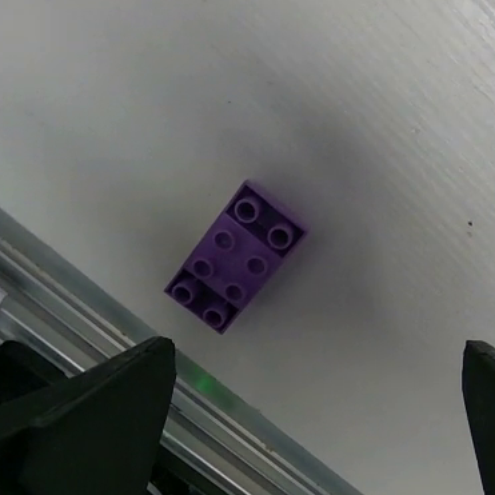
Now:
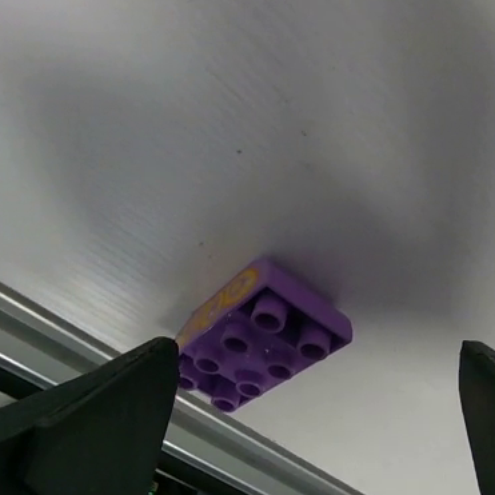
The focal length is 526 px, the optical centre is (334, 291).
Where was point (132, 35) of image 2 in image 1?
[167, 28]
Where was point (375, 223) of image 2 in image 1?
[321, 146]
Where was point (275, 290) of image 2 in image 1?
[253, 189]
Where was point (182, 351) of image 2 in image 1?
[183, 266]
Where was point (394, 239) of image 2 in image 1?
[335, 159]
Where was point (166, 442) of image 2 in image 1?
[162, 430]
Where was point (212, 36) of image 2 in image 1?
[214, 23]
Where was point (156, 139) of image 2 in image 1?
[176, 99]
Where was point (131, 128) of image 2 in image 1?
[160, 93]
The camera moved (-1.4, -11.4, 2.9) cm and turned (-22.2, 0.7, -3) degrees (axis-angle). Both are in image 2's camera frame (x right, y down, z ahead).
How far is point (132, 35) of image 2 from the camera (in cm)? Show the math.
In image 1: (167, 28)
Lens distortion: small
Corrected for the turn = (167, 28) rotated by (22.2, -0.7, 3) degrees = (123, -325)
Shift in y = -325 − 35 = -360 px
Pixels from centre = -325 − 291 = -616 px
Depth = (focal length × move down − pixels from centre × move ahead) ÷ shift = (526 × (-11.4) − (-616) × 2.9) ÷ (-360) = (-5996.4 − (-1786.4)) ÷ (-360) = -4210 ÷ (-360) = 11.7 cm
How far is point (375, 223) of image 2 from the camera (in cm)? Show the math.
In image 1: (321, 146)
Lens distortion: small
Corrected for the turn = (321, 146) rotated by (22.2, -0.7, 3) degrees = (326, -115)
Shift in y = -115 − 223 = -338 px
Pixels from centre = -115 − 291 = -406 px
Depth = (focal length × move down − pixels from centre × move ahead) ÷ shift = (526 × (-11.4) − (-406) × 2.9) ÷ (-338) = (-5996.4 − (-1177.4)) ÷ (-338) = -4819 ÷ (-338) = 14.3 cm
